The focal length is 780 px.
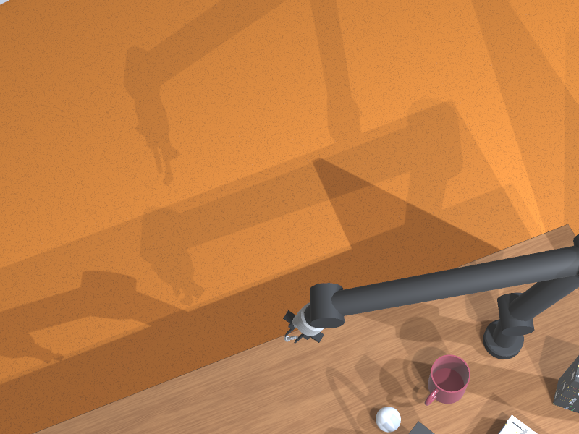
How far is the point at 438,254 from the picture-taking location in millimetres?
2625

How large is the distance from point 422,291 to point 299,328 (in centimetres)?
31.1

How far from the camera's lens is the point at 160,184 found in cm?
285.4

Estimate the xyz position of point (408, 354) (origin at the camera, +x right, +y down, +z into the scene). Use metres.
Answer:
(0.285, 0.331, 1.864)

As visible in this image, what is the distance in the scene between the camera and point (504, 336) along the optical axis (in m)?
1.749

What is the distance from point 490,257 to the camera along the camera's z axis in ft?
6.405

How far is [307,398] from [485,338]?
443mm

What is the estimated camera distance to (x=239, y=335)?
2567 mm

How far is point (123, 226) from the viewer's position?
9.158 ft

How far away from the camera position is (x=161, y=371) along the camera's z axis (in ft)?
8.332

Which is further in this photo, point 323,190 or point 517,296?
point 323,190

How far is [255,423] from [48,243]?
130.4 cm

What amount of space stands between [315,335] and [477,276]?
17.01 inches

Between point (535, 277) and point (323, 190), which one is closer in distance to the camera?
point (535, 277)

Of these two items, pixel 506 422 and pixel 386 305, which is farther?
pixel 506 422

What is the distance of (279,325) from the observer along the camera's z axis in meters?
2.570

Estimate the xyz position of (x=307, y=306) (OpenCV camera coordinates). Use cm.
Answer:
(3.8, 19.2, 167.0)
